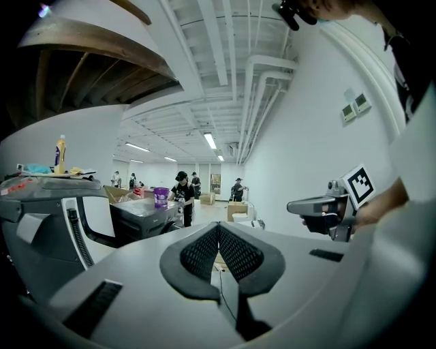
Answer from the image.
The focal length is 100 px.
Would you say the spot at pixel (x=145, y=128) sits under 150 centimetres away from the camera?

nope

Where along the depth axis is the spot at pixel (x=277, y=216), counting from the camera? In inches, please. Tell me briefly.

The estimated depth of the spot at pixel (x=277, y=216) from the camera is 54.7 inches.

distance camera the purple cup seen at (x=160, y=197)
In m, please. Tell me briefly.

From the lens, the purple cup seen at (x=160, y=197) is about 0.929 metres away.

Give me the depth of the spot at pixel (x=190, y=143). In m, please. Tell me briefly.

The spot at pixel (x=190, y=143) sits 4.103 metres from the camera.

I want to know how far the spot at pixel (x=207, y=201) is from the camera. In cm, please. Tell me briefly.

From the lens, the spot at pixel (x=207, y=201) is about 512.6 centimetres away.

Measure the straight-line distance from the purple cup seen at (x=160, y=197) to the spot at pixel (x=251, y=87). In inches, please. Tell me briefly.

Straight-line distance, the purple cup seen at (x=160, y=197) to the spot at pixel (x=251, y=87): 64.1 inches.

